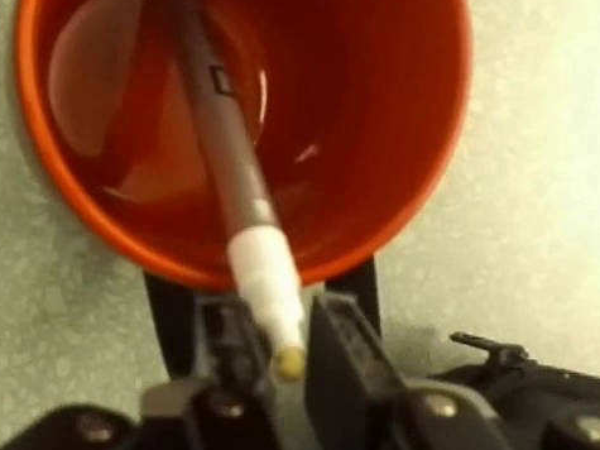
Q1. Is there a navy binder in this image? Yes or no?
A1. no

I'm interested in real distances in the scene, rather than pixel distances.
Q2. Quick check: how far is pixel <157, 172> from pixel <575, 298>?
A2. 6 inches

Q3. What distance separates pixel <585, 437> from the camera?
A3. 5 inches

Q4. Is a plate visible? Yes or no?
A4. no

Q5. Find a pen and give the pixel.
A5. <222, 132>

